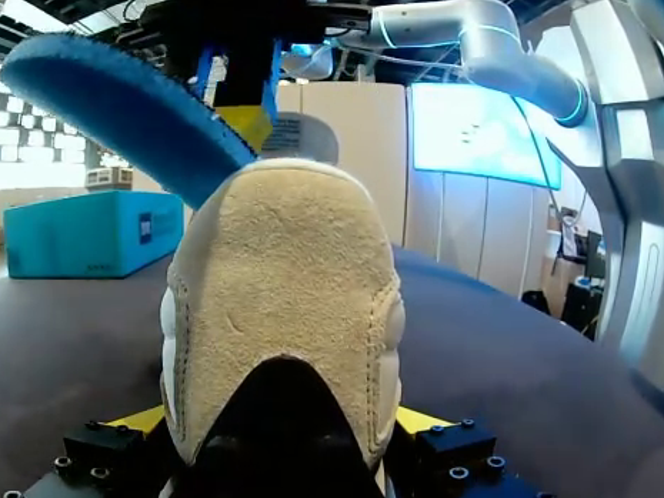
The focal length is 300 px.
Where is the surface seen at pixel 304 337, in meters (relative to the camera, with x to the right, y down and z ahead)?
(-0.007, 0.022, 0.074)

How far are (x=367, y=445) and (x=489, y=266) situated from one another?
9.321 feet

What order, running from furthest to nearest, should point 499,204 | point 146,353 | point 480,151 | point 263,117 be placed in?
1. point 499,204
2. point 480,151
3. point 146,353
4. point 263,117

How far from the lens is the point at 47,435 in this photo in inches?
3.13

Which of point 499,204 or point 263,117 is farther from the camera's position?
point 499,204

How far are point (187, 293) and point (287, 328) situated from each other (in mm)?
28

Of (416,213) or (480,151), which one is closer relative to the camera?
(480,151)

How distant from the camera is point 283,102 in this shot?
7.194 feet

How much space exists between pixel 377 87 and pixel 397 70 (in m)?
2.697

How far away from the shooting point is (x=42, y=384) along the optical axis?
115 mm

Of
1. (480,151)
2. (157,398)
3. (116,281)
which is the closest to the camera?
(157,398)

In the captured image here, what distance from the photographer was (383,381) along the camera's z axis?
0.261 ft

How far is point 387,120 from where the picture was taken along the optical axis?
2169mm

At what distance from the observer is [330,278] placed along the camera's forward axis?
7.9 centimetres

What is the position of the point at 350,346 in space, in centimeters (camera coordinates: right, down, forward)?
(0.5, 2.5, 7.7)

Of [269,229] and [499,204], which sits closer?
[269,229]

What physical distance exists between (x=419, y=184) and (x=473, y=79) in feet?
6.108

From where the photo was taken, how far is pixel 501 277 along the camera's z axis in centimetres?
253.3

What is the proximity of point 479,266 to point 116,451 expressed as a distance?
2833mm

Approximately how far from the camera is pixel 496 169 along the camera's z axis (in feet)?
5.608

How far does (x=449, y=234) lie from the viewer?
2461mm

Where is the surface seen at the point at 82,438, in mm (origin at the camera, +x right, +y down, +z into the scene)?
(-67, 51, 49)

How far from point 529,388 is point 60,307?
1.593ft
